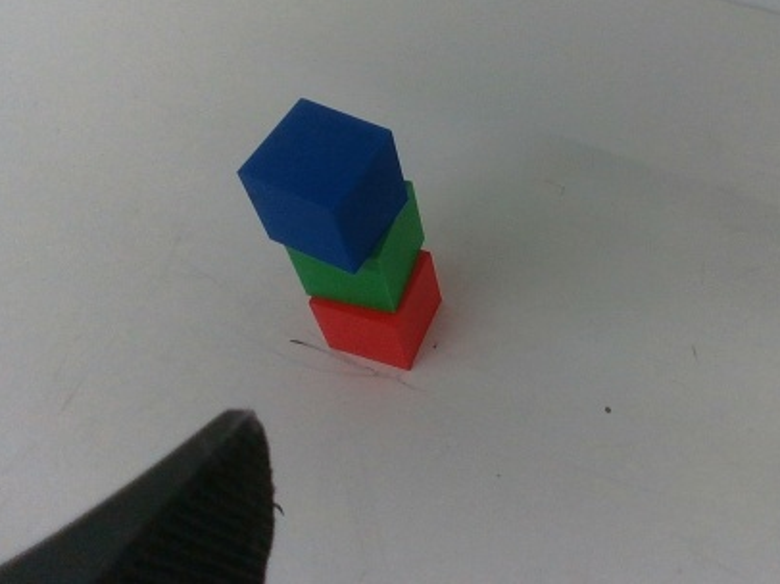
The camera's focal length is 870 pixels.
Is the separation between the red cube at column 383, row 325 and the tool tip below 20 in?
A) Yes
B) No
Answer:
A) Yes
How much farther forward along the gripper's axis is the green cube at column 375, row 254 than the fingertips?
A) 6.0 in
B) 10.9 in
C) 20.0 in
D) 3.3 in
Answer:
B) 10.9 in
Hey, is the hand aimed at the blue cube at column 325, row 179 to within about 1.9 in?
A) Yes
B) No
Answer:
B) No
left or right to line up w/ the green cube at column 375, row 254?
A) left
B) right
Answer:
A) left
